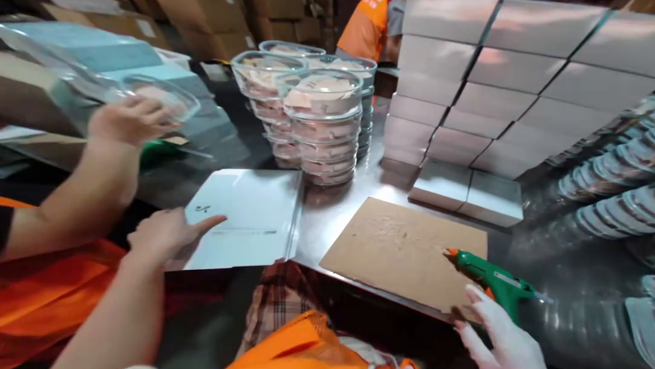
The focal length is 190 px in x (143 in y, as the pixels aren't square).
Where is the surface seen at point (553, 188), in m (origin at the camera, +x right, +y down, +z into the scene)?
(0.803, 0.013, 0.514)

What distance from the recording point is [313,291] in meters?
0.516

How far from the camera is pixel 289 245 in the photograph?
1.371 feet

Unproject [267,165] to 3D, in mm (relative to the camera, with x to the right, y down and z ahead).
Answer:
(-183, -79, 698)

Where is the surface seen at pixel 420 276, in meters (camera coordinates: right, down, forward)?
(0.184, 0.247, 0.340)

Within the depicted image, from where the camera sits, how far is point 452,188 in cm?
43.4

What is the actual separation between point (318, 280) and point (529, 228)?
2.775ft

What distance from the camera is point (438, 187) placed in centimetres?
44.5

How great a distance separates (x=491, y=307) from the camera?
0.201 meters

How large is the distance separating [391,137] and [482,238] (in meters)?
0.443

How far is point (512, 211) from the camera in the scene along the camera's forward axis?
0.362 metres

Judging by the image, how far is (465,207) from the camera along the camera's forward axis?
40.8 centimetres

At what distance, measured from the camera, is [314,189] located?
624mm

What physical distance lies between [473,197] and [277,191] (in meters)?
0.481

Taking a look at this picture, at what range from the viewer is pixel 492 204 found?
1.254 feet
